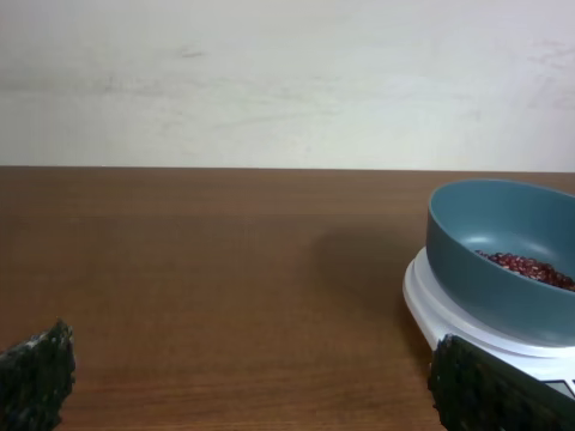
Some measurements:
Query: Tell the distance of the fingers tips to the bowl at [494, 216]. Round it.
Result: The bowl at [494, 216] lies roughly 36 cm from the fingertips.
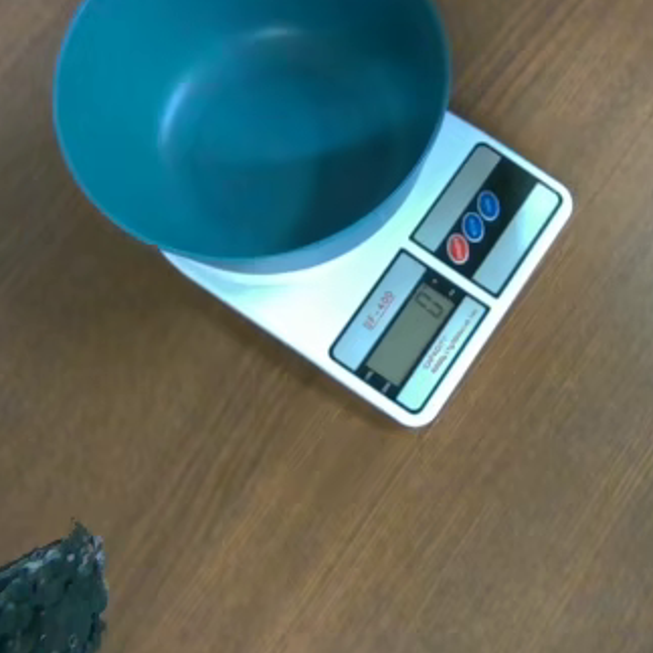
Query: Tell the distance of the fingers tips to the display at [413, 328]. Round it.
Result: The display at [413, 328] lies roughly 24 cm from the fingertips.
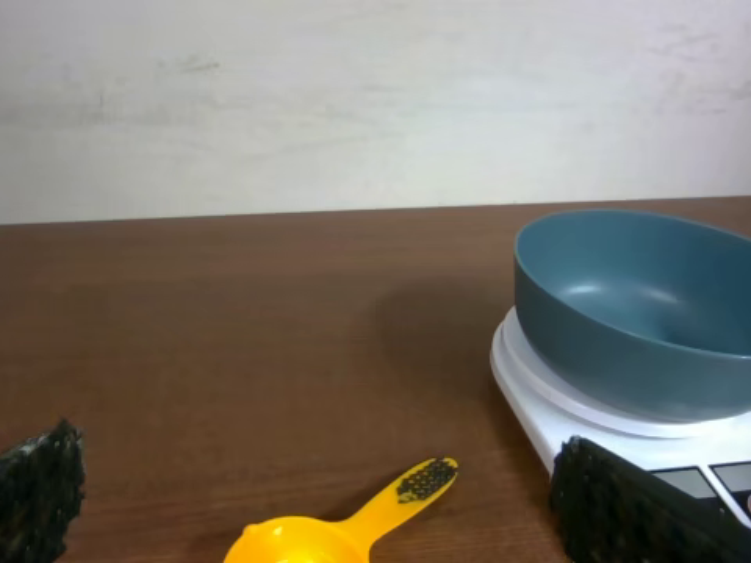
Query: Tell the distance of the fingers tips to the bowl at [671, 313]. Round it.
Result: The bowl at [671, 313] lies roughly 35 cm from the fingertips.
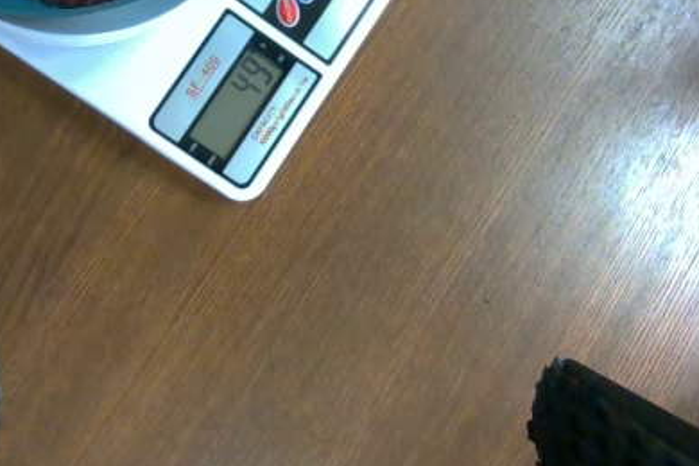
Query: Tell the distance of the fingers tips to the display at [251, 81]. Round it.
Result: The display at [251, 81] lies roughly 20 cm from the fingertips.
